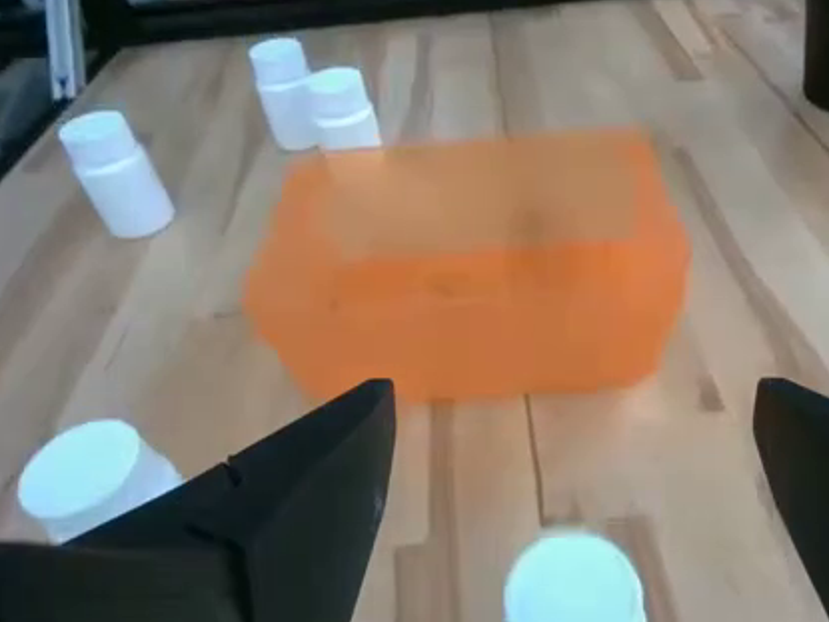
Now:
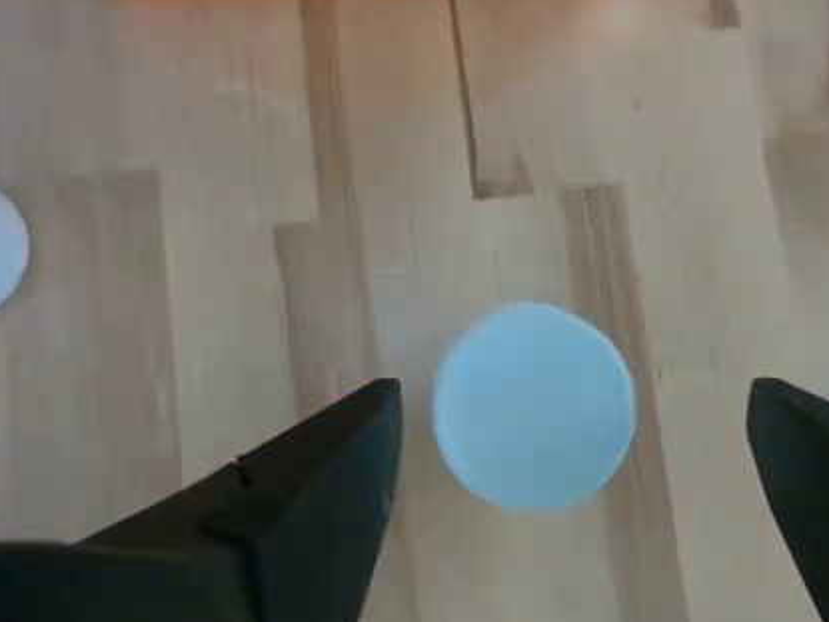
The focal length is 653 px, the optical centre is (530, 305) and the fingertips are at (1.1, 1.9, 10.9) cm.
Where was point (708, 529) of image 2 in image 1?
out of view
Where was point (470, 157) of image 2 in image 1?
[538, 499]
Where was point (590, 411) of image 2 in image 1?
[605, 596]
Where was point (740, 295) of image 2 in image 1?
[758, 598]
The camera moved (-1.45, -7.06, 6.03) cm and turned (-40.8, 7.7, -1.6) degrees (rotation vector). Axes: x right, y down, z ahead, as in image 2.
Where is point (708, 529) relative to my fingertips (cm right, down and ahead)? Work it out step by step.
Match in image 1: out of view, so can't triangulate
Estimated depth ~ 18.8 cm
Right of the camera = (x - centre x) * depth / focal length = (708 - 530) * 18.8 / 653 = 5.1 cm
Down from the camera = (y - centre y) * depth / focal length = (529 - 305) * 18.8 / 653 = 6.4 cm
From the fingertips = (right, down, depth) - fingertips = (5.1, 6.4, 18.8) - (1.1, 1.9, 10.9) = (4.0, 4.5, 7.9) cm
Between the fingers? no
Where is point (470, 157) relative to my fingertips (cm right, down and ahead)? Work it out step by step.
Match in image 1: (538, 499)
Lens distortion: small
Without the rotation = (538, 499) rotated by (40.8, -7.7, 1.6) degrees = (445, 8)
Parallax in y = 8 - 157 = -149 px
Pixels from centre = 8 - 305 = -297 px
Depth = (focal length * move down - pixels from centre * move ahead) / parallax = (653 * (-7.06) - (-297) * 6.03) / (-149) = (-4610.18 - (-1790.91)) / (-149) = -2819.27 / (-149) = 18.9 cm
Right of the camera = (x - centre x) * depth / focal length = (470 - 530) * 18.9 / 653 = -1.7 cm
Down from the camera = (y - centre y) * depth / focal length = (157 - 305) * 18.9 / 653 = -4.3 cm
From the fingertips = (right, down, depth) - fingertips = (-1.7, -4.3, 18.9) - (1.1, 1.9, 10.9) = (-2.8, -6.2, 8.0) cm
Between the fingers? no
